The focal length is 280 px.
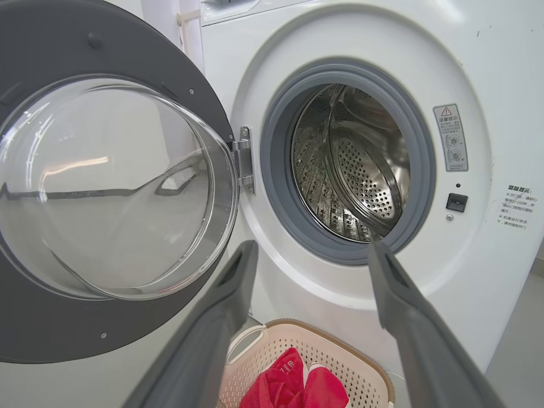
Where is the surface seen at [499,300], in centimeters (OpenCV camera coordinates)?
(27.1, 11.6, 30.1)

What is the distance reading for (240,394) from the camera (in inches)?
19.94

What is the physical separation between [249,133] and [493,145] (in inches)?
15.82

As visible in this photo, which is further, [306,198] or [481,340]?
[306,198]

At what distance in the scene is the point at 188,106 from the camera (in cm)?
45.8

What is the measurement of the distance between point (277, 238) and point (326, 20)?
1.299ft

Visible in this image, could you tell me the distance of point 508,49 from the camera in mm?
234

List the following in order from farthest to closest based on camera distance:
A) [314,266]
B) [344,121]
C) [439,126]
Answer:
[344,121] > [314,266] > [439,126]

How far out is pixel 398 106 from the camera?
334 mm

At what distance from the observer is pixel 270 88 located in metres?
0.472

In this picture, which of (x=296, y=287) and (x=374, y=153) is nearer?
(x=296, y=287)

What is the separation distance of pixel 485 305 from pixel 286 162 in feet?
1.345

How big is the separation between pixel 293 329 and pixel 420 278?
29.1 centimetres

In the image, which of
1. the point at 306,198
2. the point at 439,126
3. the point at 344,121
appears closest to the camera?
the point at 439,126

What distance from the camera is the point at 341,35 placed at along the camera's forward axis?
35.6cm

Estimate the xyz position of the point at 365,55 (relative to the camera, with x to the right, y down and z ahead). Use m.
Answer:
(0.120, -0.193, 0.344)

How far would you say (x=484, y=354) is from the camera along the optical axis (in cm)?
33.0

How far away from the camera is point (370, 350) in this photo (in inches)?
18.50

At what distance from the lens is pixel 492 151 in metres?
0.267

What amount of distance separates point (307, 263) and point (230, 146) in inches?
10.69

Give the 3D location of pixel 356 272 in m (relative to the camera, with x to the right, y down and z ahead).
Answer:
(0.145, 0.119, 0.471)

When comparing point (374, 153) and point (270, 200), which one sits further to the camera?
point (374, 153)

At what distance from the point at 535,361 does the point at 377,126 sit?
26.64 inches
